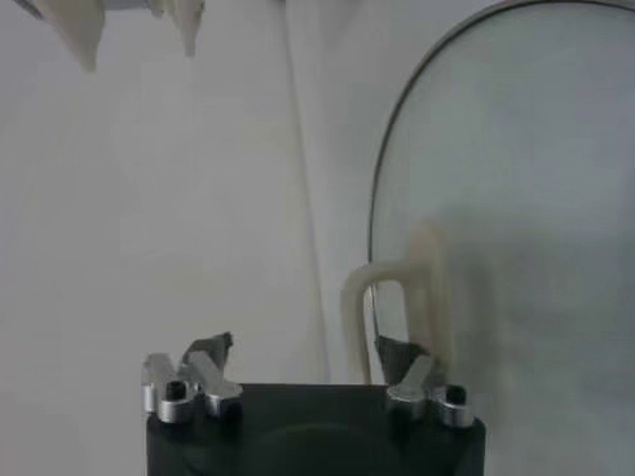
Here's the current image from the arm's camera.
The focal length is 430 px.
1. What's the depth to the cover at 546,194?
172 mm
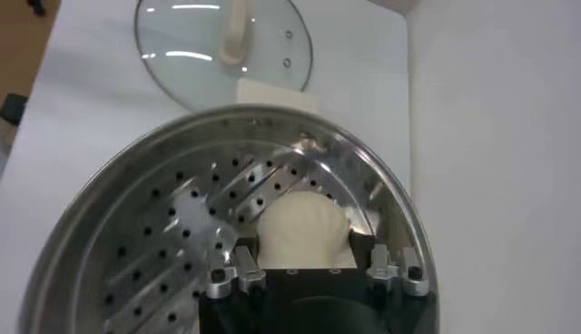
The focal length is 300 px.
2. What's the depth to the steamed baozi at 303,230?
231 mm
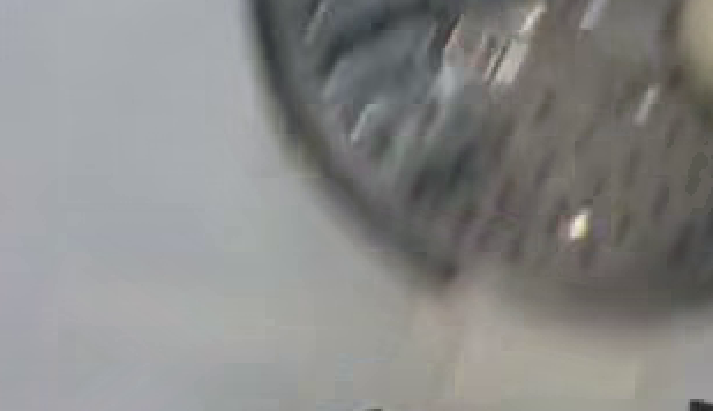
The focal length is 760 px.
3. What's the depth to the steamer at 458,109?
341 mm
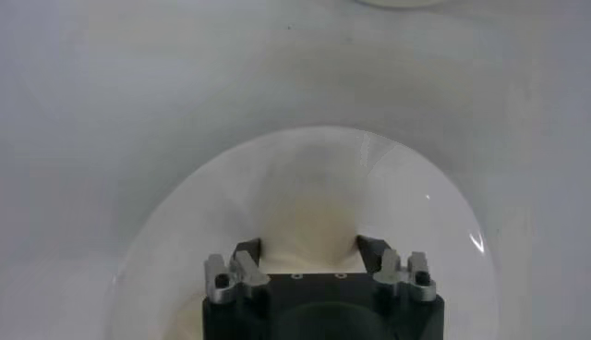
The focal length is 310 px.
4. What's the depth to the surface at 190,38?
224 mm
